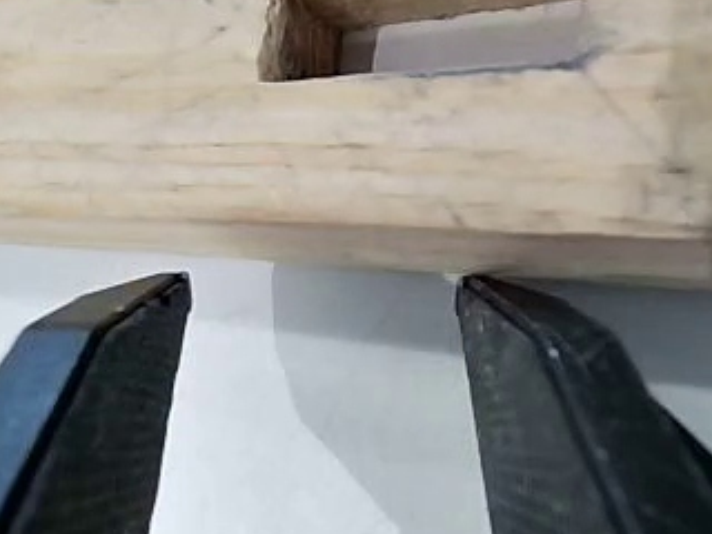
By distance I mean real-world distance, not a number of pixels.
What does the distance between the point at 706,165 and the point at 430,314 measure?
5.2cm

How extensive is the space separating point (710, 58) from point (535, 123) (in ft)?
0.055

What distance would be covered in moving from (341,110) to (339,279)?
0.040m

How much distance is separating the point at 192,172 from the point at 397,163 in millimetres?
29

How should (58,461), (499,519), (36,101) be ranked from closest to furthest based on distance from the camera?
(58,461), (499,519), (36,101)

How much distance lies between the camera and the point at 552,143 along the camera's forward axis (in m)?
0.070

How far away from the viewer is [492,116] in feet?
0.240

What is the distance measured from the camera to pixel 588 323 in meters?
0.071

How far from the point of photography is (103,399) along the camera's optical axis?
6.9 cm

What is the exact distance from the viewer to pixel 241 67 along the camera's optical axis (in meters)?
0.089

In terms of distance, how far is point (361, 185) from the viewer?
0.079 metres

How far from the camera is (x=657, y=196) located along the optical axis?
66 mm

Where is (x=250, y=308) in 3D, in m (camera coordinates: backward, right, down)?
(-0.120, -0.019, 0.007)

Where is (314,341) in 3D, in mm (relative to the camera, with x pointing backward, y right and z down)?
(-115, -7, 13)

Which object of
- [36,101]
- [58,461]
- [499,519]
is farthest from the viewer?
[36,101]

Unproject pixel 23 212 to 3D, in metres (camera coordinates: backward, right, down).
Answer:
(-0.107, -0.053, -0.009)

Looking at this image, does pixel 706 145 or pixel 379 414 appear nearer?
pixel 706 145

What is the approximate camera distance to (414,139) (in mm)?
77

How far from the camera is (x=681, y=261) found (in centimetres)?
7.1

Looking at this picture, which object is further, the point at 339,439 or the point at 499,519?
the point at 339,439

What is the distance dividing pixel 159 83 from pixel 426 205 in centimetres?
4.5

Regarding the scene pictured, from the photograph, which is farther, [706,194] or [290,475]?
[290,475]
